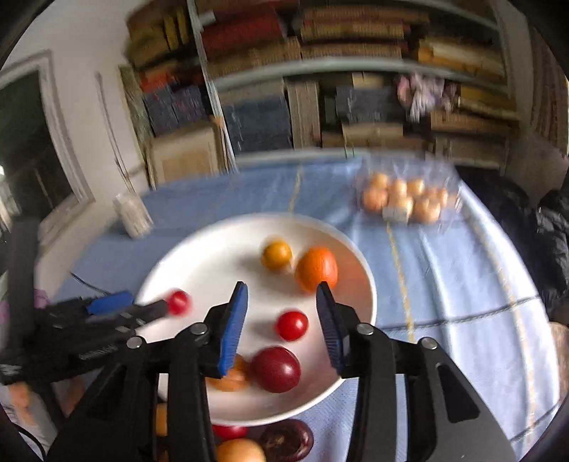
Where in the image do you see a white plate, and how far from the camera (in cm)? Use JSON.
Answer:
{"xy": [213, 256], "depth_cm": 28.9}

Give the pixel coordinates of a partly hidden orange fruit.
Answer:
(228, 380)

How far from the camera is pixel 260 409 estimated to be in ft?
0.412

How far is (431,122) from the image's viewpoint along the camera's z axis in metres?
0.784

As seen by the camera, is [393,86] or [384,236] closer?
[384,236]

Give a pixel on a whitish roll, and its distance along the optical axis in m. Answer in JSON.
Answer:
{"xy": [133, 213], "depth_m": 0.372}

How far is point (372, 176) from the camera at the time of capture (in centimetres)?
33.0

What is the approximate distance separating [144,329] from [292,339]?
0.159m

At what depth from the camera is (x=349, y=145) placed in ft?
3.603

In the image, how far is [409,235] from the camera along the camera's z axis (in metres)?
0.272

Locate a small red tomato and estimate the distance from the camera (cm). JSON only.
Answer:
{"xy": [292, 325], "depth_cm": 17.3}

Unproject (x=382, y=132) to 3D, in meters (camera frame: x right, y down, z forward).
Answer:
(0.551, -0.552, 1.008)

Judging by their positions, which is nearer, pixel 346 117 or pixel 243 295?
pixel 243 295

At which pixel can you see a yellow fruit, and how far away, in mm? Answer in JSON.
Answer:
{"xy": [276, 254], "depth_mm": 242}

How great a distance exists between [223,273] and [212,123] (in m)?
1.156

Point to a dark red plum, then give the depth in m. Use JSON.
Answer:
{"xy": [276, 370], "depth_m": 0.135}

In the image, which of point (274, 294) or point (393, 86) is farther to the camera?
point (393, 86)

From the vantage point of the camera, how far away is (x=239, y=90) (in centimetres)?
105.0

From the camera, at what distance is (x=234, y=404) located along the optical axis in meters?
0.135

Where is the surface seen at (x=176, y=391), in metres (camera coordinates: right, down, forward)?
(-0.029, 0.044, 0.044)

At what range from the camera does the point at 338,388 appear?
0.149 metres

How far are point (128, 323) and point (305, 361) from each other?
0.489 feet

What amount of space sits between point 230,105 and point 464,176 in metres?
1.451
